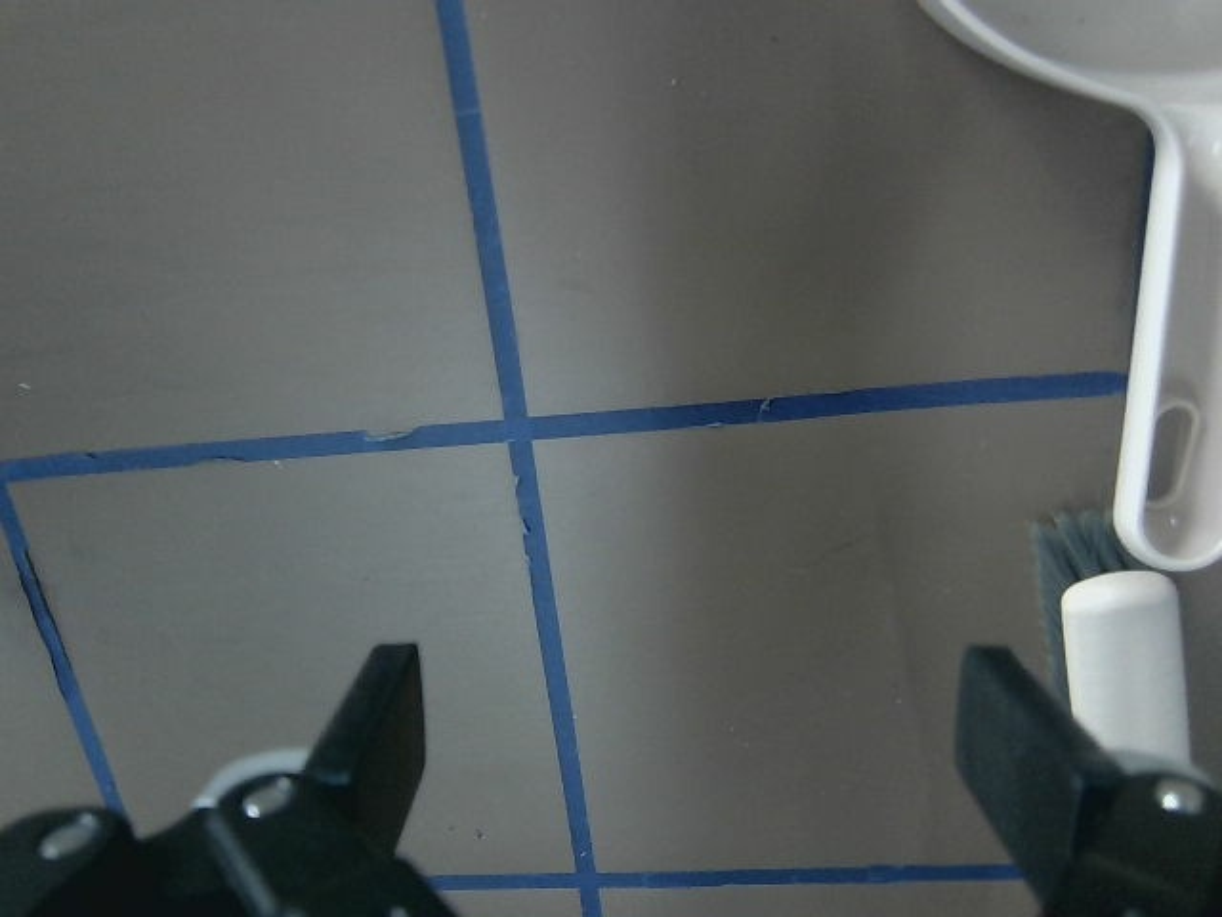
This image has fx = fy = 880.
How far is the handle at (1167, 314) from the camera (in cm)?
31.3
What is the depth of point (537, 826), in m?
0.402
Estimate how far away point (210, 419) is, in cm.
35.7
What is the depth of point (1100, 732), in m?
0.314
